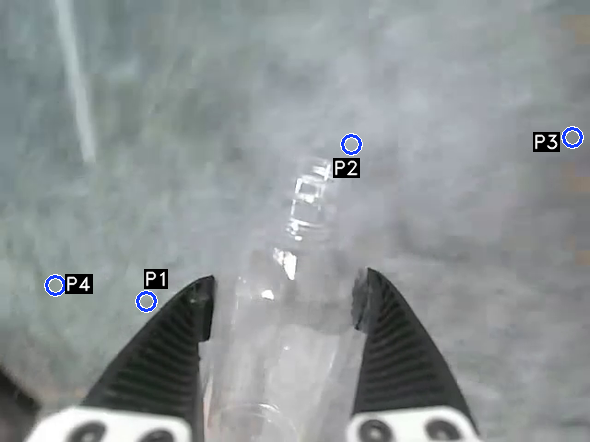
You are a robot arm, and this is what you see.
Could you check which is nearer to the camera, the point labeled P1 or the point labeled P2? the point labeled P2
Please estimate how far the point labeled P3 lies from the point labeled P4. approx. 19.6 centimeters
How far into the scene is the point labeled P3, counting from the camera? approx. 14.3 centimeters
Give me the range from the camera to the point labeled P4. approx. 16.4 centimeters
